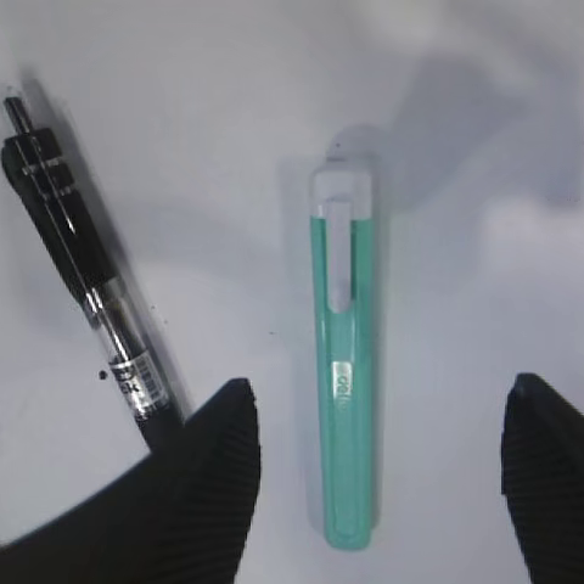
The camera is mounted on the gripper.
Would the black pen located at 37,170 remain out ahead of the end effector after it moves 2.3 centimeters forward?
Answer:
yes
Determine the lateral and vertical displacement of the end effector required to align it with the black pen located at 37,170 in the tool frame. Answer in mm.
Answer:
Move the gripper 84 millimeters left and 33 millimeters up.
